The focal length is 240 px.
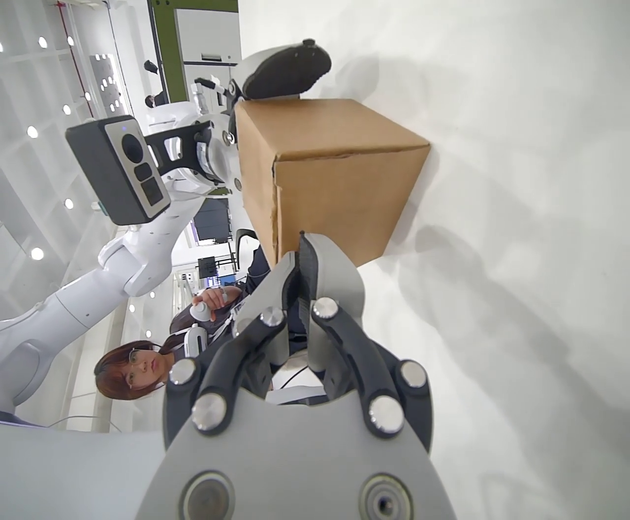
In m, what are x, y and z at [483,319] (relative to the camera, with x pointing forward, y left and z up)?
(0.102, -0.081, -0.032)

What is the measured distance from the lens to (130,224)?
0.159 m

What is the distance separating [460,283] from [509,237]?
0.033 metres

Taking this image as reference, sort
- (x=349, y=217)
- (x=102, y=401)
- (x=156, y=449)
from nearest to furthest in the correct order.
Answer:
(x=349, y=217), (x=156, y=449), (x=102, y=401)

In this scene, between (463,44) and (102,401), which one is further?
(102,401)

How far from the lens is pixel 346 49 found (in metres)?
0.154

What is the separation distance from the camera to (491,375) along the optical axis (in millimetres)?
103

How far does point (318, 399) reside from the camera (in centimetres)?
45.5

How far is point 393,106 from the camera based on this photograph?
5.03 inches

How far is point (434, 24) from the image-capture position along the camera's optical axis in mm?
94

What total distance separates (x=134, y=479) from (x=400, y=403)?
0.406 m

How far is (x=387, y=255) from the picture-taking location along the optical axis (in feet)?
0.534

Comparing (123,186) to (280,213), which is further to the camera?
(123,186)

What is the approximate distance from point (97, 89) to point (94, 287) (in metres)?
7.324

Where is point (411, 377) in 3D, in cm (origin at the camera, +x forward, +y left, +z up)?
(6.6, -3.1, -3.8)

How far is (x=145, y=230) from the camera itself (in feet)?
1.177

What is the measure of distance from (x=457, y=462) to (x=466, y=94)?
20.1cm

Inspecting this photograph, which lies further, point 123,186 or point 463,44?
point 123,186

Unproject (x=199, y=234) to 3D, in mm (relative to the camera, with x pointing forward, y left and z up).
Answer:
(5881, 2691, 364)

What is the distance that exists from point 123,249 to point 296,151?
0.461 m

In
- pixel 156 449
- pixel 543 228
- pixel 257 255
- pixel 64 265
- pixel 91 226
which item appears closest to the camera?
pixel 543 228

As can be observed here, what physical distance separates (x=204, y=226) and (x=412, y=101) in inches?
243.53

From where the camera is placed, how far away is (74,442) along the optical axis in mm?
280
